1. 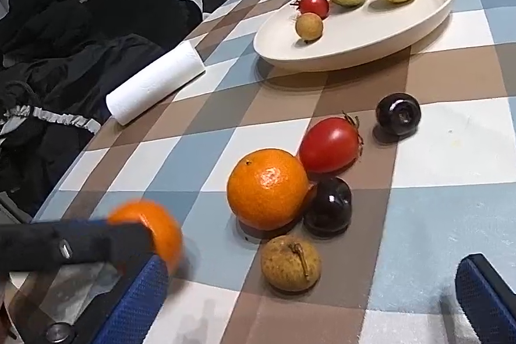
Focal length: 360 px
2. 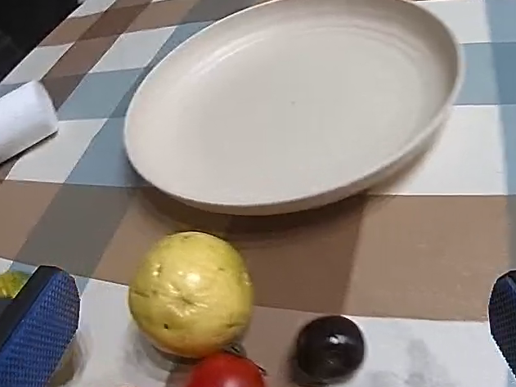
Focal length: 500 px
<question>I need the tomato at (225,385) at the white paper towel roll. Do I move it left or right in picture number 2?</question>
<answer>left</answer>
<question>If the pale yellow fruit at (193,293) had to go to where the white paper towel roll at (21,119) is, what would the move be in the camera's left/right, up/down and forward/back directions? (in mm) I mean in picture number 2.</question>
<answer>left 170 mm, up 71 mm and forward 174 mm</answer>
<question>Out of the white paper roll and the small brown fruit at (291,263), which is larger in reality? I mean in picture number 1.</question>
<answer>the white paper roll</answer>
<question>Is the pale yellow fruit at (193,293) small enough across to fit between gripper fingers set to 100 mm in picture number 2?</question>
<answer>yep</answer>
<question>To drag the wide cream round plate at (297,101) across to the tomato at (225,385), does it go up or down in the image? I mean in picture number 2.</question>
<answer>down</answer>
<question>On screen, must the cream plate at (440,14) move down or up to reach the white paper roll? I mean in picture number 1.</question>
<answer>down</answer>
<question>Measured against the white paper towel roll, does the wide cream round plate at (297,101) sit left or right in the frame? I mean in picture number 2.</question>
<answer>right</answer>
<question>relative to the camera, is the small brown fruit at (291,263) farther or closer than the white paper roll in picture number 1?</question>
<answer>closer</answer>
